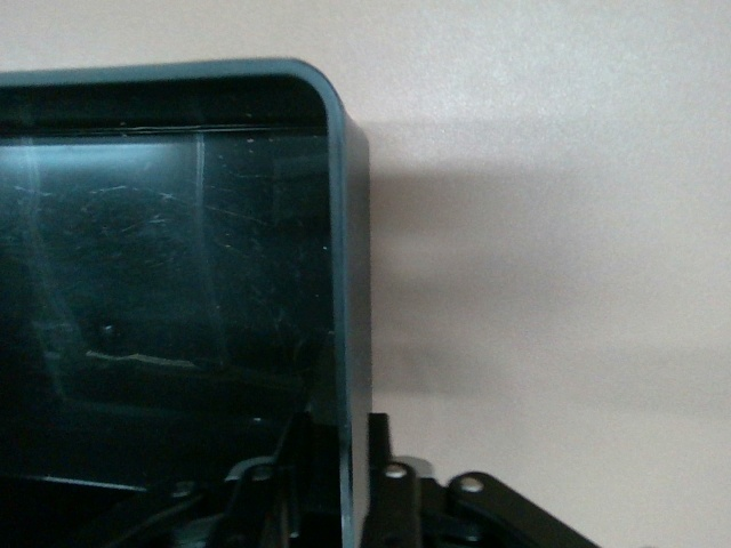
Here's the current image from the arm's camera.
Q: At which pixel can you see the tray, and how far away, in cm? If something is missing from the image, reply "missing".
A: (171, 285), 23 centimeters
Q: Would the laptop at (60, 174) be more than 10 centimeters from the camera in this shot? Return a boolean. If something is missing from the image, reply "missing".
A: missing
